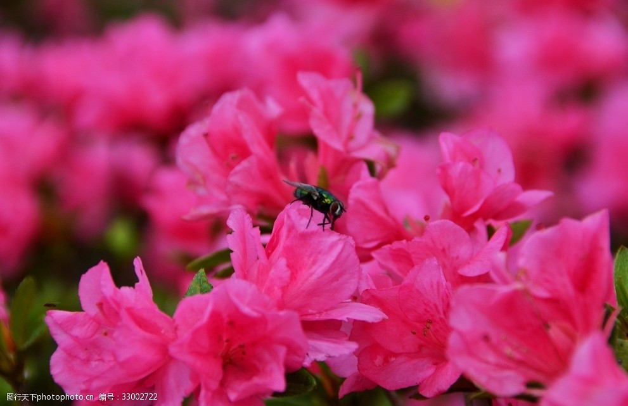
Q: Tell me how long the green fly located at <318, 202> is, end to end.
A: 0.4 inches.
Q: Of the green fly located at <318, 202> and the pink flower with spots located at <535, 310>, which sits deeper in the scene?
Options: the green fly | the pink flower with spots
A: the green fly
Q: Can you tell how far the green leaf located at <22, 311> is from the camera?
Options: 18.0 inches | 3.7 inches | 8.2 inches | 1.7 inches
A: 8.2 inches
